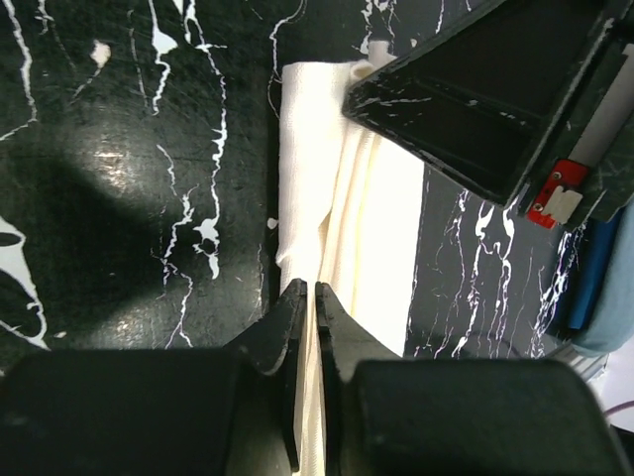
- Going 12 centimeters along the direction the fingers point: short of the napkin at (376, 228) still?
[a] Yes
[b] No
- b
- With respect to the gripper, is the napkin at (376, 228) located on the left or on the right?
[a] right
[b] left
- a
